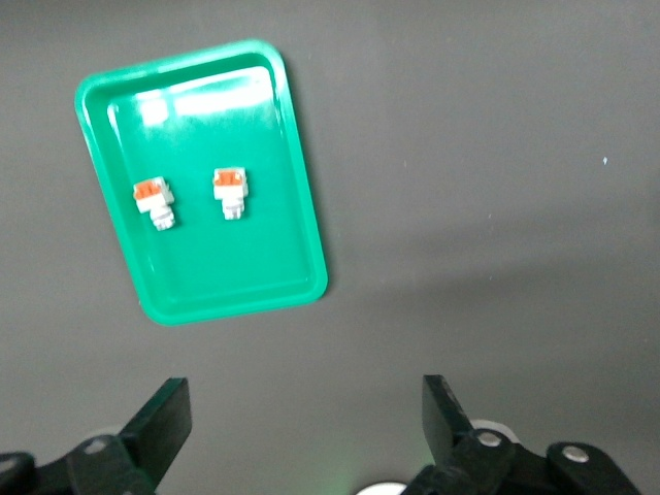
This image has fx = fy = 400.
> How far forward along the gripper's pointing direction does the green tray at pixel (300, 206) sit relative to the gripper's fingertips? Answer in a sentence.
Only counting the approach direction, the green tray at pixel (300, 206) is forward of the fingertip plane by 35.3 centimetres.
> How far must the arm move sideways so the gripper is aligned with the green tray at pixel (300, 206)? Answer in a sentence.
The TCP must translate sideways to align with the green tray at pixel (300, 206), by 3.2 centimetres to the left.
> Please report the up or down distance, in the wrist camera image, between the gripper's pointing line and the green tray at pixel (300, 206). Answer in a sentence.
In the end effector frame, the vertical misalignment between the approach axis and the green tray at pixel (300, 206) is 8.9 centimetres up.
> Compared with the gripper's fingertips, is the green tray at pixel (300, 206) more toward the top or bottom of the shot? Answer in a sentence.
The green tray at pixel (300, 206) is closer to the top edge than the gripper's fingertips.
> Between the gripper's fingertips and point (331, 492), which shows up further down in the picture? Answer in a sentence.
Point (331, 492) is further down in the picture.
